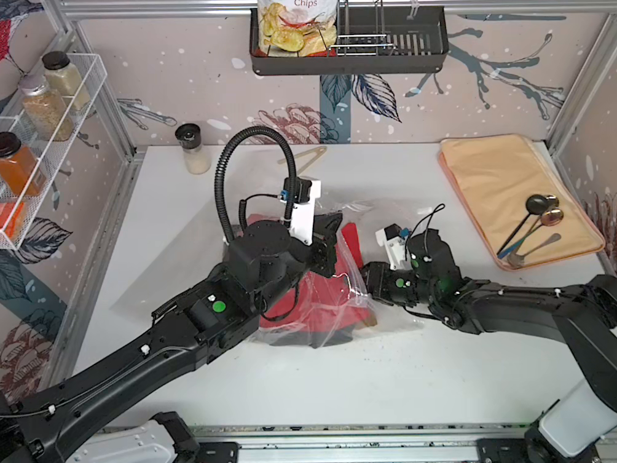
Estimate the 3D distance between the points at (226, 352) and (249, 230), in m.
0.155
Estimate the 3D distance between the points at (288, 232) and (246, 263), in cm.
6.7
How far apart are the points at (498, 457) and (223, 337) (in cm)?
54.0
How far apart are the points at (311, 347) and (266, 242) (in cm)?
39.4
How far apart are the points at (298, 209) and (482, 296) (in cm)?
30.5
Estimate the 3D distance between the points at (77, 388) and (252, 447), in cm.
44.0
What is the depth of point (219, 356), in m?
0.547
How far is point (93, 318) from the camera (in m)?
0.934
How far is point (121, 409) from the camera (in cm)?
45.8
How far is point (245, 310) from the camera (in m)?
0.566
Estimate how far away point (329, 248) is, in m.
0.616
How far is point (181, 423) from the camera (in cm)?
68.6
